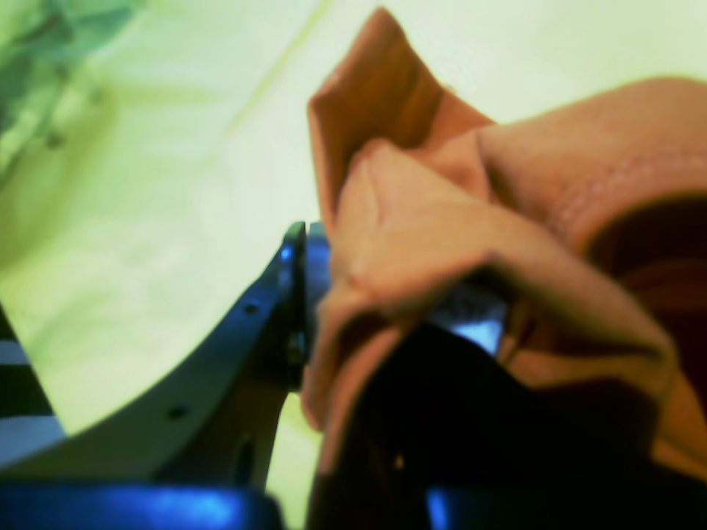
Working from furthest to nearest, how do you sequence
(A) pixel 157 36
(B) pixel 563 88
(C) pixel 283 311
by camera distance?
1. (A) pixel 157 36
2. (B) pixel 563 88
3. (C) pixel 283 311

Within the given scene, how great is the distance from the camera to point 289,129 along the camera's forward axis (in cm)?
21.7

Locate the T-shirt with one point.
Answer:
[600,139]

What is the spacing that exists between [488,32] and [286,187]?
0.414 ft

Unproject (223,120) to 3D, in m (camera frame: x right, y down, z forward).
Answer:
(-0.076, -0.084, 0.231)

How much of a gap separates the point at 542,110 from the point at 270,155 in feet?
0.440

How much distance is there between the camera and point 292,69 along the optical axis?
227 millimetres

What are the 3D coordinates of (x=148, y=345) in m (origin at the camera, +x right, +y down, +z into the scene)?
(-0.109, 0.043, 0.209)

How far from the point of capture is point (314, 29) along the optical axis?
0.752 ft

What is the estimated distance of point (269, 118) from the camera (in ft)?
0.732

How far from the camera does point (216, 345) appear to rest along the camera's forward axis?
0.071 meters

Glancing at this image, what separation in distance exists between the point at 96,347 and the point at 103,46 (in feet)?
0.693

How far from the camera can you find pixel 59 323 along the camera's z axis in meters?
0.229

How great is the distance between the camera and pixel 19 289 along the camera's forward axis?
0.244 m

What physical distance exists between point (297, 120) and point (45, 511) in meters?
0.209

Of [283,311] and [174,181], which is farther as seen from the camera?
[174,181]

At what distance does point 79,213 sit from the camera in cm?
24.4
